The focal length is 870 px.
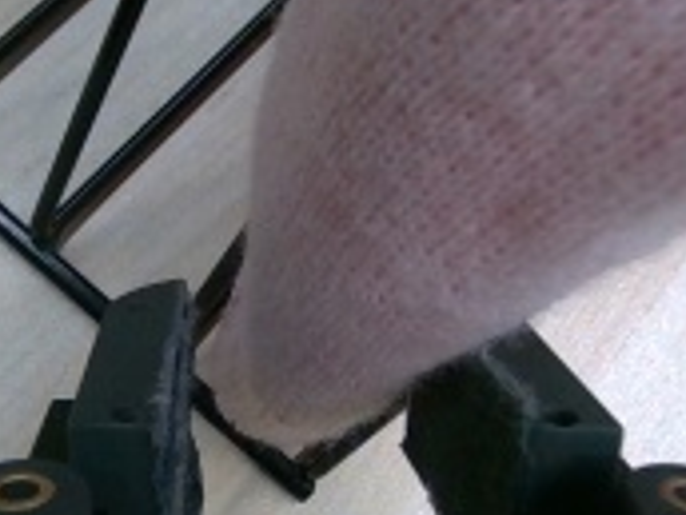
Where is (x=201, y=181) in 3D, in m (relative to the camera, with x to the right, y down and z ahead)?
(-0.028, -0.015, 0.167)

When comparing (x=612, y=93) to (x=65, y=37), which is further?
(x=65, y=37)

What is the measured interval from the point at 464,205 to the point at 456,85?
11 mm

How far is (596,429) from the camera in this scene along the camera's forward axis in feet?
0.250

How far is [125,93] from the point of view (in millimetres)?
168

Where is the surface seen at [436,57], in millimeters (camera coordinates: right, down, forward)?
(7, -14, 65)

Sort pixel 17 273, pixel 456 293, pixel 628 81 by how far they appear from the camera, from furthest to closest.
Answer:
pixel 17 273 → pixel 456 293 → pixel 628 81

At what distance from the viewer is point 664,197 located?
0.065 metres

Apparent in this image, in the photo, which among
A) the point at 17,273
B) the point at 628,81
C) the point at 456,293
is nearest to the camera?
the point at 628,81

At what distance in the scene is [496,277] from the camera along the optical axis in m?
0.077

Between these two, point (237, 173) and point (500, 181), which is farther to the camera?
point (237, 173)

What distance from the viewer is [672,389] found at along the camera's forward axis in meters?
0.180

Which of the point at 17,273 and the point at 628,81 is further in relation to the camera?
the point at 17,273

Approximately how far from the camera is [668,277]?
187 millimetres

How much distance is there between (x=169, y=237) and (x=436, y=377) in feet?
0.268

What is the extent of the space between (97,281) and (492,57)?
110 mm

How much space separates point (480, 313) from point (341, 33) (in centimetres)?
3.0

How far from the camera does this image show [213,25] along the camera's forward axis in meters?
0.177

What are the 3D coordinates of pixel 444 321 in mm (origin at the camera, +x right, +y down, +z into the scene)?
(9, 6, 85)

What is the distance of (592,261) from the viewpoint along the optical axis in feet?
0.242

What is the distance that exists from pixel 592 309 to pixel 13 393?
0.113 metres

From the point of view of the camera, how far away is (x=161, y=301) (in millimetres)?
96
